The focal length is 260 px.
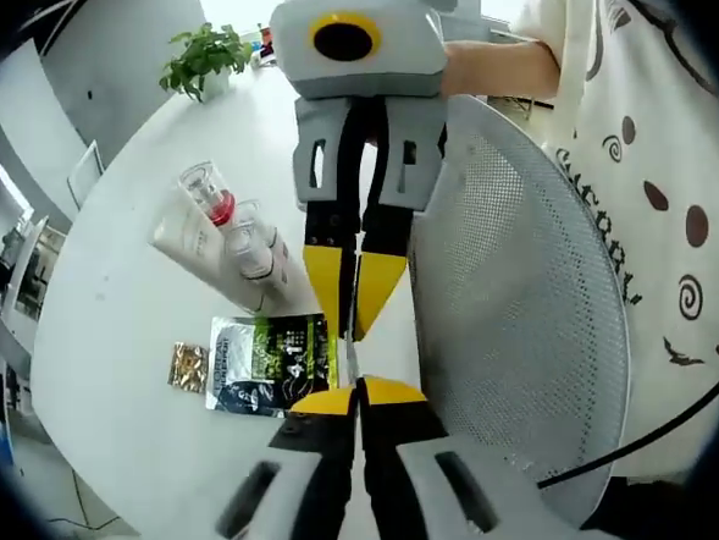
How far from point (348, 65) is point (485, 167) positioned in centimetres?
19.8

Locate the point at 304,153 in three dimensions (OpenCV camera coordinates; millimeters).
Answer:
(-28, -60, 122)

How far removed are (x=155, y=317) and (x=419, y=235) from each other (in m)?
0.403

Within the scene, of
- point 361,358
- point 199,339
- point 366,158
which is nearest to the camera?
point 361,358

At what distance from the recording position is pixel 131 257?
0.362 meters

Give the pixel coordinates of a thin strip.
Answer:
(350, 361)

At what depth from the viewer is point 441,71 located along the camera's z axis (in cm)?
8.3

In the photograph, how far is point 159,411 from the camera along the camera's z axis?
22.8cm

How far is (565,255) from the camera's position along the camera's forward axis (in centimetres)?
14.9

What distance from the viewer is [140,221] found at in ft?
1.340

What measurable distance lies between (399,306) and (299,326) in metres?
0.112

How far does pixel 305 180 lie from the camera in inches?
4.84

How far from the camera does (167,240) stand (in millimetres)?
133

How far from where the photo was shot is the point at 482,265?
0.245m

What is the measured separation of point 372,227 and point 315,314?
185 millimetres

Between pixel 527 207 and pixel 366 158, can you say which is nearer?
pixel 527 207

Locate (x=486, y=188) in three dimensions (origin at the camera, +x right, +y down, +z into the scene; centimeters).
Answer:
(13.1, -8.2, 23.2)

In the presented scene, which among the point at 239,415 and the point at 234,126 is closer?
the point at 239,415
